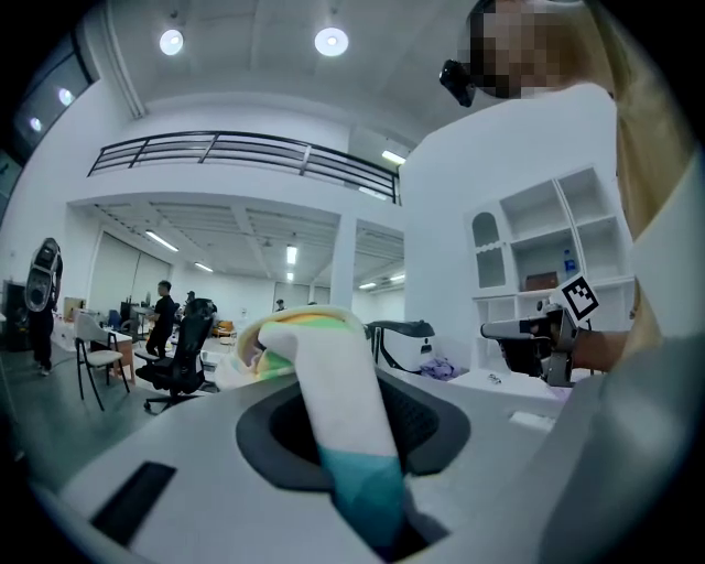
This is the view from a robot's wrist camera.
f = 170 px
Measured from the camera, the closer of the spot at <221, 204> and the spot at <242, 209> is the spot at <221, 204>.
Measured from the camera, the closer of the spot at <356, 199> and the spot at <483, 299> is the spot at <483, 299>.
Measured from the camera, the closer of the spot at <429, 326> and the spot at <359, 225> is the spot at <429, 326>.
Measured from the camera, the spot at <467, 218> is 3.6 ft away.
